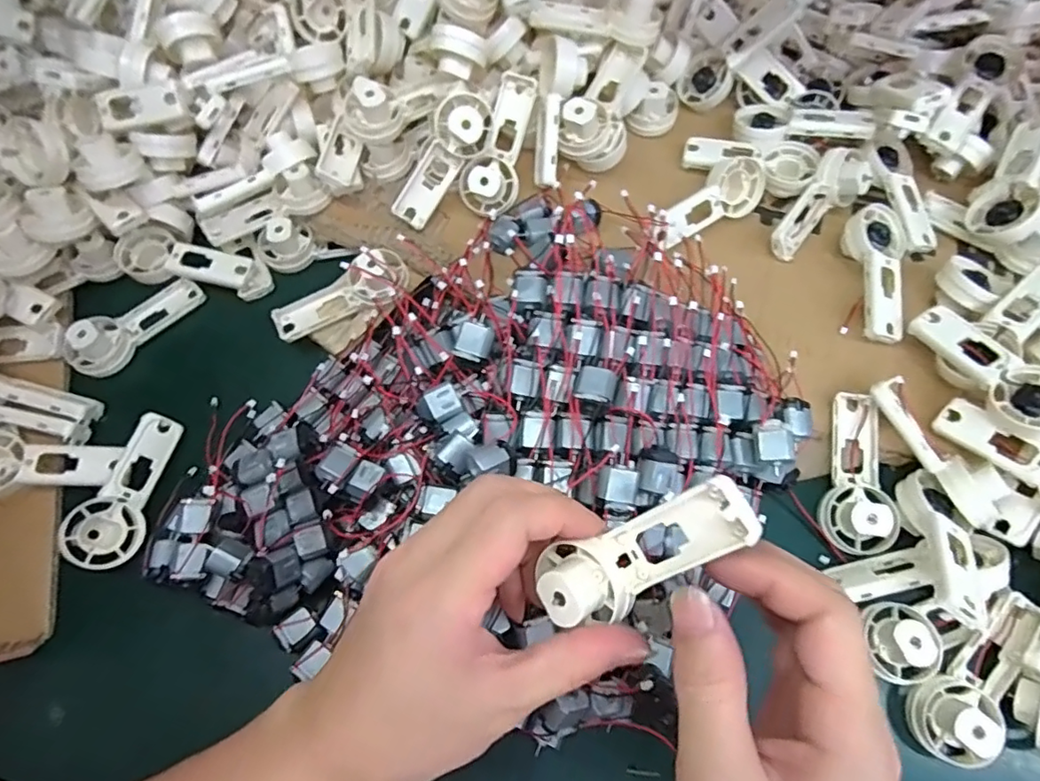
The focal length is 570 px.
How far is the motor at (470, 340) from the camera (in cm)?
30.6
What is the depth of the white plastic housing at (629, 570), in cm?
21.1
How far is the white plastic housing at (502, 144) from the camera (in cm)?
38.8
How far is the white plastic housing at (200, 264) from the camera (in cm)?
40.4
